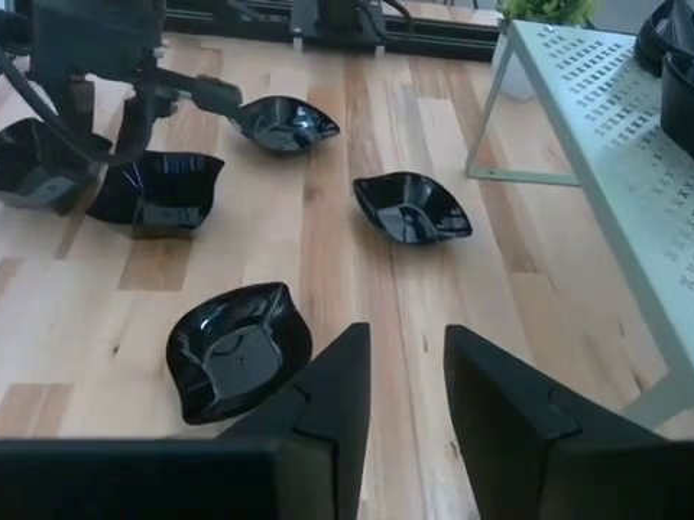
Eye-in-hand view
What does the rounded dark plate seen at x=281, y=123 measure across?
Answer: 0.079 meters
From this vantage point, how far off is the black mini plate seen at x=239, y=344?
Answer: 0.306 meters
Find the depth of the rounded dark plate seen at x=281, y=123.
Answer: 0.463 meters
